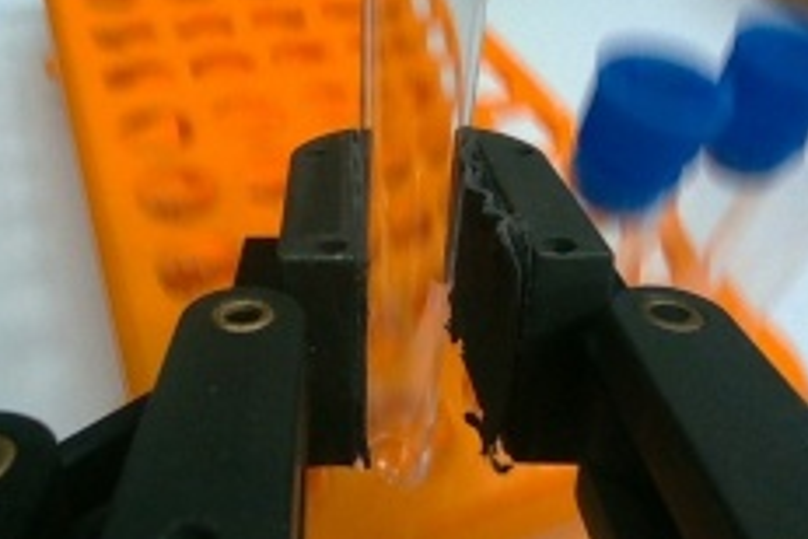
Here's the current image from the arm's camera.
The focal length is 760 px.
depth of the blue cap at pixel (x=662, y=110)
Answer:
around 9.1cm
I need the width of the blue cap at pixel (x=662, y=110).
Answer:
around 1.4cm
